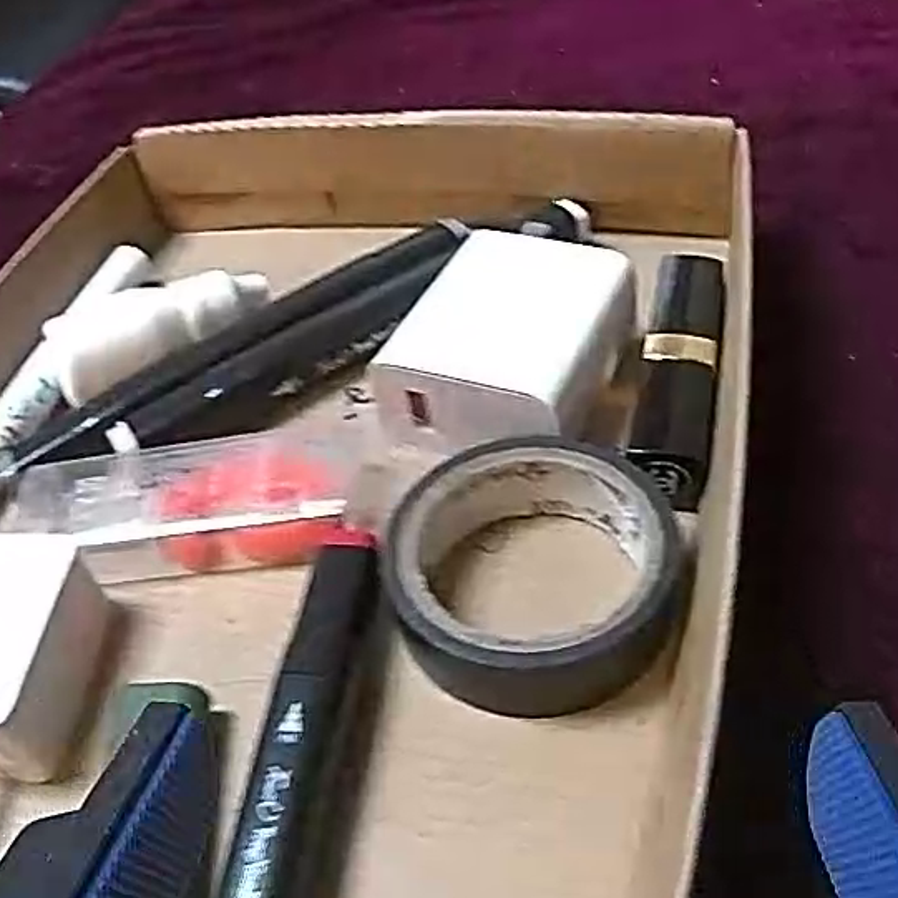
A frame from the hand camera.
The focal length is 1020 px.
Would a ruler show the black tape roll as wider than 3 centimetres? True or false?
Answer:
True.
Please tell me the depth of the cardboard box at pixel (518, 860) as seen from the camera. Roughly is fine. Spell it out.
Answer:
Seventeen centimetres.
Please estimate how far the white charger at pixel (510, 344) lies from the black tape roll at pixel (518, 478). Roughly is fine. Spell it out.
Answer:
Three centimetres.
